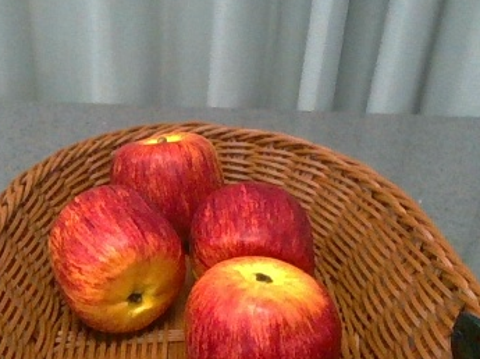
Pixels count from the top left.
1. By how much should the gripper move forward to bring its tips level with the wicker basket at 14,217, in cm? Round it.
about 18 cm
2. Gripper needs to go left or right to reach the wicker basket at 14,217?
left
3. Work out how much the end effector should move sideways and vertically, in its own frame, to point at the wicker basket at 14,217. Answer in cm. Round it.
9 cm to the left and 9 cm down
